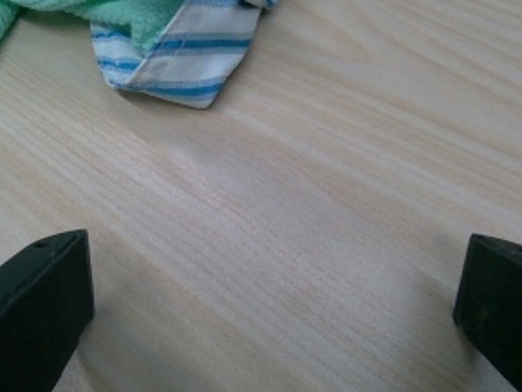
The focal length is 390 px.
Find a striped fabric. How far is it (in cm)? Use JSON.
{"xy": [177, 73], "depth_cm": 12.1}
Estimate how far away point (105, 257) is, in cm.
10.6
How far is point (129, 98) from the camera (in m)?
0.131
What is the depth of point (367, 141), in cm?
12.3
